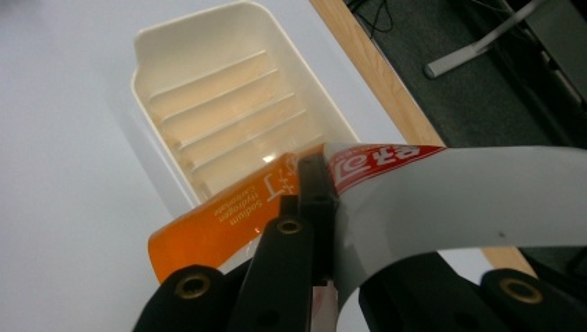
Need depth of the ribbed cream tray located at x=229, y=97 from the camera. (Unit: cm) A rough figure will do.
It's 30 cm away.
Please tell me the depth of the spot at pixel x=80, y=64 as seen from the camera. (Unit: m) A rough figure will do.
Depth: 0.31 m.
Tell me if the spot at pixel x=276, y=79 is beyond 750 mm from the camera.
No.
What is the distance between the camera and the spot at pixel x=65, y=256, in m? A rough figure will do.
Around 0.26 m.
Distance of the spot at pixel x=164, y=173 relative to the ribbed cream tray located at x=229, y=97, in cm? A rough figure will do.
It's about 10 cm.
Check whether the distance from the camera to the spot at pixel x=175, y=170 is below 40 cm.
Yes.
